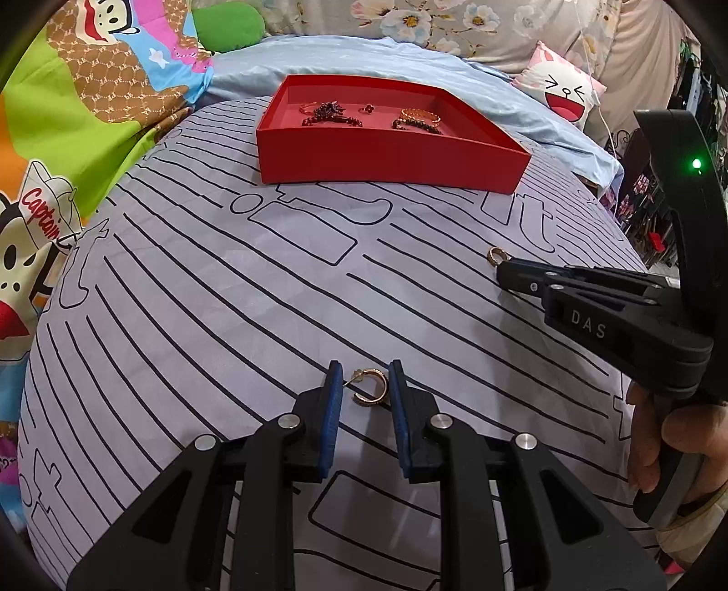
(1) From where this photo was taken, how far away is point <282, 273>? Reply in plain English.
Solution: In camera coordinates, point <282, 273> has a depth of 15.8 cm.
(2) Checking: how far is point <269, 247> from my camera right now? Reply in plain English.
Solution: Looking through the camera, point <269, 247> is about 16.7 cm away.
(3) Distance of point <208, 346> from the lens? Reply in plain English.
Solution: In this image, the depth of point <208, 346> is roughly 12.6 cm.
